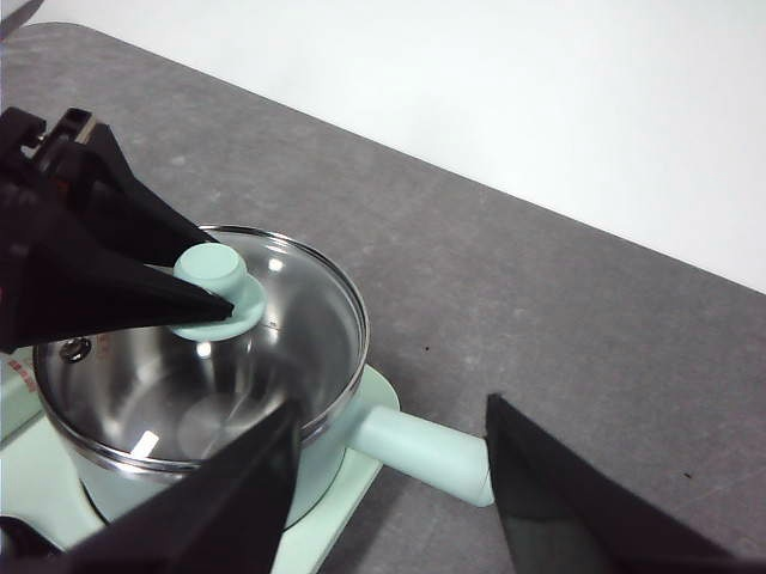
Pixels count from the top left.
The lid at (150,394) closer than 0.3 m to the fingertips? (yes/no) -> yes
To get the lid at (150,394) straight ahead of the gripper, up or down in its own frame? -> down
